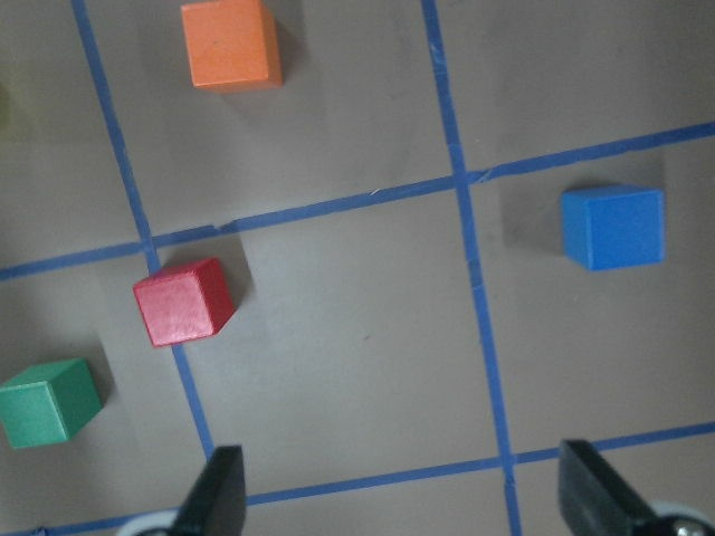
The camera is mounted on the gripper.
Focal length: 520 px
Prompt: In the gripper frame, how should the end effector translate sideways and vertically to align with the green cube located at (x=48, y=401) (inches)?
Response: left 9.5 inches; down 2.6 inches

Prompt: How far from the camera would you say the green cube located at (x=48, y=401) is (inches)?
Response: approx. 15.1 inches

